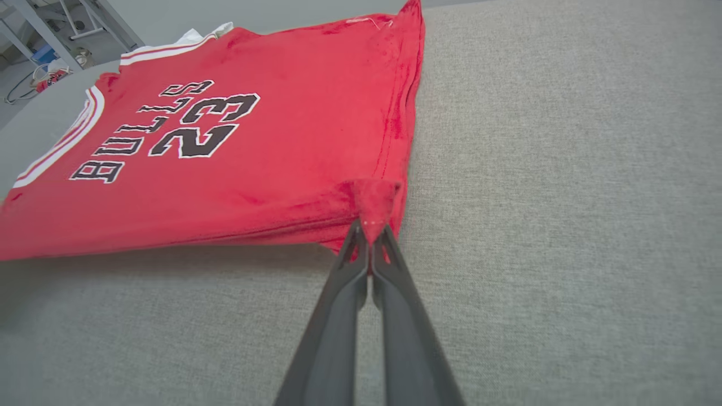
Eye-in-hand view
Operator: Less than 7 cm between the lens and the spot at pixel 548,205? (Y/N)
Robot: N.
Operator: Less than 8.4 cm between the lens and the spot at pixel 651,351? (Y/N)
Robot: N.
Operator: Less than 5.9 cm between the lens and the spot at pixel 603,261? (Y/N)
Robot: N.
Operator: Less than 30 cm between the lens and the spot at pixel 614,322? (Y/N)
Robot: Y.
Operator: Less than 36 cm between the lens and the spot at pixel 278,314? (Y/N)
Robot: Y.
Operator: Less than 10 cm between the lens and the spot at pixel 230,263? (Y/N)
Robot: N.
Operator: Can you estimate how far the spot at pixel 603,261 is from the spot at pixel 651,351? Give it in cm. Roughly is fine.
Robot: 4 cm.
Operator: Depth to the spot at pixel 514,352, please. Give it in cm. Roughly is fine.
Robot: 13 cm.
